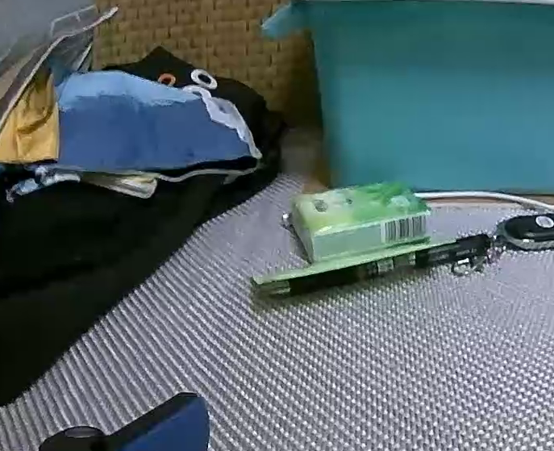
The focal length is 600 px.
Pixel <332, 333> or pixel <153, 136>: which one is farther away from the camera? Pixel <153, 136>
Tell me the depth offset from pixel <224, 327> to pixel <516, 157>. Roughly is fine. 72 mm
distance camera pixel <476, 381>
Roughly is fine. 247 mm
